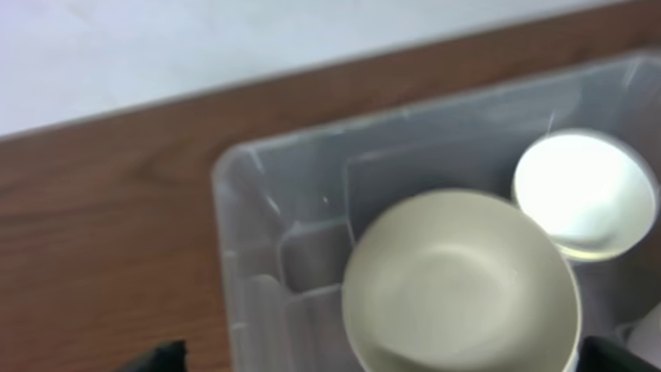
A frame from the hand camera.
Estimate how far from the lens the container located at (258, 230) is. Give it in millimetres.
Roughly 386 mm.
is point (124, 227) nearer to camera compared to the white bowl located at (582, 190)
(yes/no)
No.
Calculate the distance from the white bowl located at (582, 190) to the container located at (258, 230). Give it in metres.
Close to 0.285 m.
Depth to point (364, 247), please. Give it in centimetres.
Its depth is about 33.8 cm.
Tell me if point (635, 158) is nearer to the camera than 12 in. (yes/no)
No.
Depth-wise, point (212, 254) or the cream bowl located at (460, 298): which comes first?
The cream bowl located at (460, 298) is closer to the camera.
